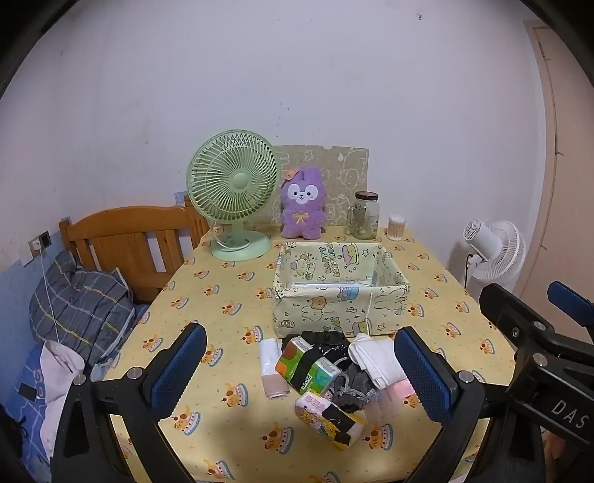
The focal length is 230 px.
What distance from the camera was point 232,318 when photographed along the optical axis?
39.0 cm

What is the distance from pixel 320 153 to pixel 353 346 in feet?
2.04

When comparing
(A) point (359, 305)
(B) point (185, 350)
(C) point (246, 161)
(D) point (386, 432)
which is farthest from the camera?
(C) point (246, 161)

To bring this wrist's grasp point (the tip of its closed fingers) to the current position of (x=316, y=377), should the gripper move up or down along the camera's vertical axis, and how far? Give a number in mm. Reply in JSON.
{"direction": "down", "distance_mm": 101}

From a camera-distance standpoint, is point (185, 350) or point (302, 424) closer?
point (185, 350)

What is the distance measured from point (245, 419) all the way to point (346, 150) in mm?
750

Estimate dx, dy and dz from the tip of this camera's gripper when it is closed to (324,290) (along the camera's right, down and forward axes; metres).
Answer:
(0.033, 0.006, 0.166)

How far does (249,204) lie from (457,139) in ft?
2.64

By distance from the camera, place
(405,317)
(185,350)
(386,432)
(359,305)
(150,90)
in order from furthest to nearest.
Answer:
(150,90)
(405,317)
(359,305)
(386,432)
(185,350)

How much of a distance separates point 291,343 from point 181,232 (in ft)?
2.36

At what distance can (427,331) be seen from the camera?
34.3 centimetres

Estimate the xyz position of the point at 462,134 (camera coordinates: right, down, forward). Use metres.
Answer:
(0.633, -0.486, 0.620)

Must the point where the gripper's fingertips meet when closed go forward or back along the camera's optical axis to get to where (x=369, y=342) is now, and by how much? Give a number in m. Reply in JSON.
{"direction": "forward", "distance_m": 0.127}

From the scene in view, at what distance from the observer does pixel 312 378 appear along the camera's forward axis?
0.24 metres

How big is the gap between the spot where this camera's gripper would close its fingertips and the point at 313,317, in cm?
19.3

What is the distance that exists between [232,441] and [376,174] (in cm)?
80.2

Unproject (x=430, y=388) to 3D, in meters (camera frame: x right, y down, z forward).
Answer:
(0.050, 0.049, 0.067)

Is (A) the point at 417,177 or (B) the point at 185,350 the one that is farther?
(A) the point at 417,177

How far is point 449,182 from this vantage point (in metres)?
0.72

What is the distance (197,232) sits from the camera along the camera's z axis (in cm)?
77.1

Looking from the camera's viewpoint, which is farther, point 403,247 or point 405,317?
point 403,247

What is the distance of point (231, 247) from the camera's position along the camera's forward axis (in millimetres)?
597

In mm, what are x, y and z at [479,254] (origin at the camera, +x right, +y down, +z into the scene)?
(686, -18, 674)

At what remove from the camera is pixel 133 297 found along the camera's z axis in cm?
88.6

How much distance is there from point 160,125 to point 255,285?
2.241ft

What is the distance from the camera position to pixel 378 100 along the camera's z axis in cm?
59.3

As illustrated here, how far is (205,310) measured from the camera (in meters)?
0.40
